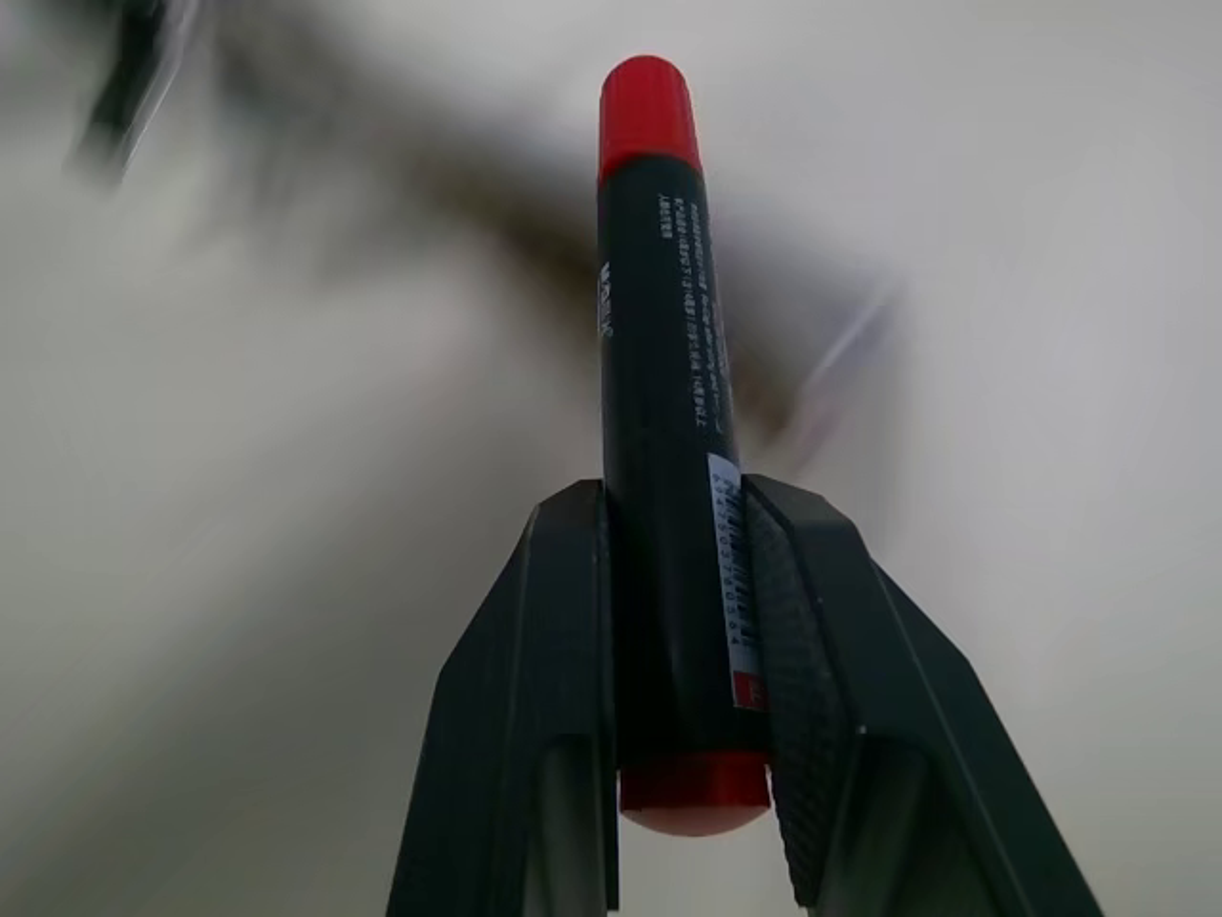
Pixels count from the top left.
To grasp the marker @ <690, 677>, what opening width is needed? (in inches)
0.6 inches.
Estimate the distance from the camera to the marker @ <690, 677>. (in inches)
3.0 inches.
